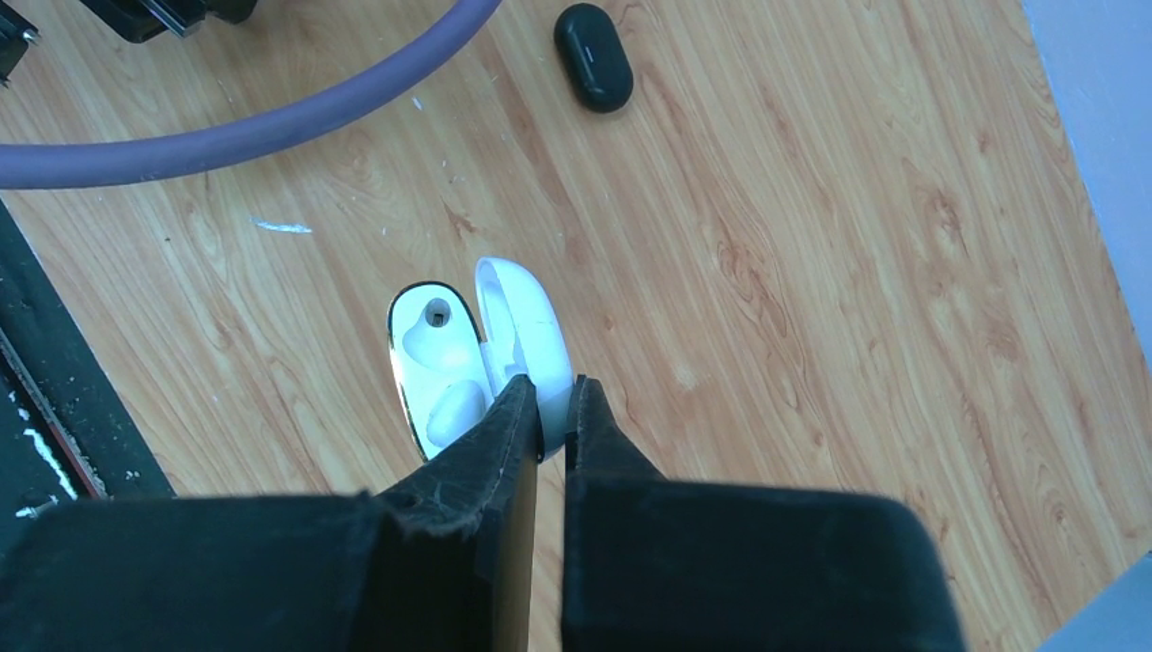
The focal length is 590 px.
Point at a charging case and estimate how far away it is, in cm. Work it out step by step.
Location: (454, 367)
Edge pixels: (400, 391), (564, 343)
Apparent span = √((564 − 400)² + (391 − 343)²) = 171 px
True span ≈ 4.3 cm
Distance from the camera = focal length × true span / apparent span = 590 × 4.3 / 171 = 14.8 cm
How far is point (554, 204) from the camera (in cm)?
36.8
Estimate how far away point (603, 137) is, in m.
0.378
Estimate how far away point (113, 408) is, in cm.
31.1
